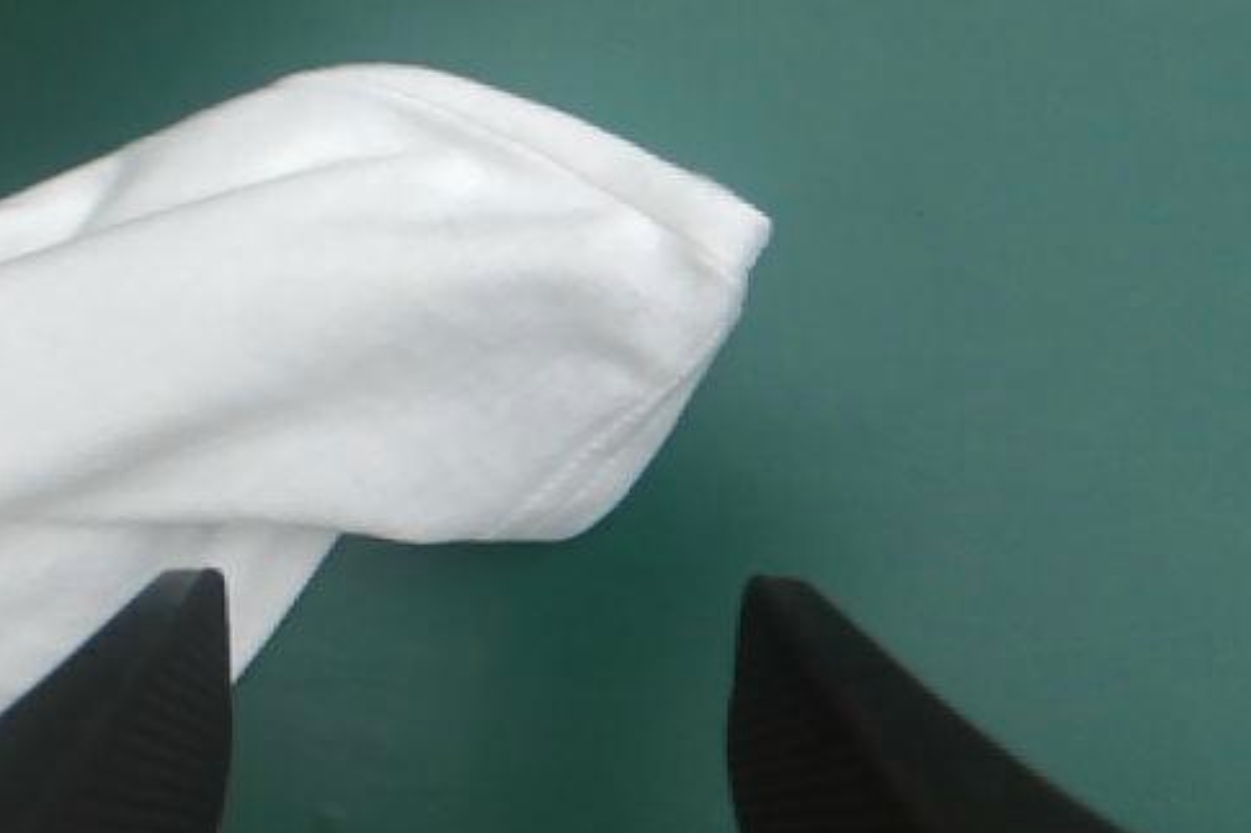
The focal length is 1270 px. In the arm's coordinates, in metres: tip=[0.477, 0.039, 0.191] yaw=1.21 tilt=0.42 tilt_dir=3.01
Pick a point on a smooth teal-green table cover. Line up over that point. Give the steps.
Smooth teal-green table cover: at (965, 16)
Where the gripper would land: (532, 538)
Gap right in the image ≈ 0.075 m
Gap up in the image ≈ 0.093 m
Image right, in the arm's axes = (cos(yaw), sin(yaw)) = (cos(1.21), sin(1.21)) = (0.353, 0.936)
Image up, in the arm's axes = (-sin(yaw), cos(yaw)) = (-0.936, 0.353)
Move = gap right × image right + gap up × image up = 0.075 × (0.353, 0.936) + 0.093 × (-0.936, 0.353) = (-0.061, 0.103) m
Target = tip + move = (0.477, 0.039) + (-0.061, 0.103) = (0.416, 0.142) m
Length of the move = √((-0.061)² + 0.103²) = 0.120 m
Lined up already (within 0.02 m)? 0.120 ≥ 0.02, so no
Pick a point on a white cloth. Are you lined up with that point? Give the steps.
White cloth: at (380, 300)
Where the gripper would land: (532, 538)
Gap right in the image ≈ -0.025 m
Gap up in the image ≈ 0.041 m
Image right, in the arm's axes = (cos(yaw), sin(yaw)) = (cos(1.21), sin(1.21)) = (0.353, 0.936)
Image up, in the arm's axes = (-sin(yaw), cos(yaw)) = (-0.936, 0.353)
Move = gap right × image right + gap up × image up = -0.025 × (0.353, 0.936) + 0.041 × (-0.936, 0.353) = (-0.047, -0.009) m
Target = tip + move = (0.477, 0.039) + (-0.047, -0.009) = (0.430, 0.030) m
Length of the move = √((-0.047)² + (-0.009)²) = 0.048 m
Lined up (within 0.02 m)? 0.048 ≥ 0.02, so no
